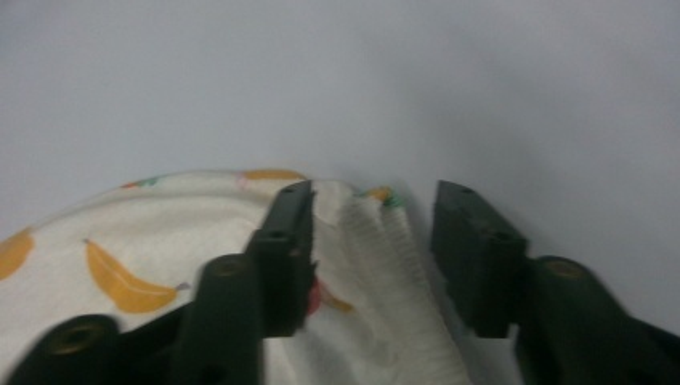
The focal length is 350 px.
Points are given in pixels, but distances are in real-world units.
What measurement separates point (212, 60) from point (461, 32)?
10.6 centimetres

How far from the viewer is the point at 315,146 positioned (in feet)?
0.45

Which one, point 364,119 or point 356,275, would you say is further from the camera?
point 364,119

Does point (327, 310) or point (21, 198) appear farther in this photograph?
point (21, 198)

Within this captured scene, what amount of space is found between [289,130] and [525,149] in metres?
0.09

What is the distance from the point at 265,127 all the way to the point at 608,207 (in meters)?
0.13

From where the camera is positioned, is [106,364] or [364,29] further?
[364,29]

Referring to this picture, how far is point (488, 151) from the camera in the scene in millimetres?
125

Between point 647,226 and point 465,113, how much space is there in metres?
0.07

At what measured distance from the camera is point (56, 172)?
15.7 centimetres

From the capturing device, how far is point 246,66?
0.15 meters

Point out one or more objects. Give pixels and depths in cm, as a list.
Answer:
- pants (162, 233): 12.7 cm
- table (401, 82): 13.6 cm

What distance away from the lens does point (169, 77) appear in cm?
15.6

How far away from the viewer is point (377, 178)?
0.13 meters

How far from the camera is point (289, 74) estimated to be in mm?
146

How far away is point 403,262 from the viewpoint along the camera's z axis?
3.98 inches

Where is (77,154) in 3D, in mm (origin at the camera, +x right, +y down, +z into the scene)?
(-119, -17, 157)

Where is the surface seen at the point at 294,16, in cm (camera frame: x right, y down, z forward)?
(-2.0, -7.6, 15.1)
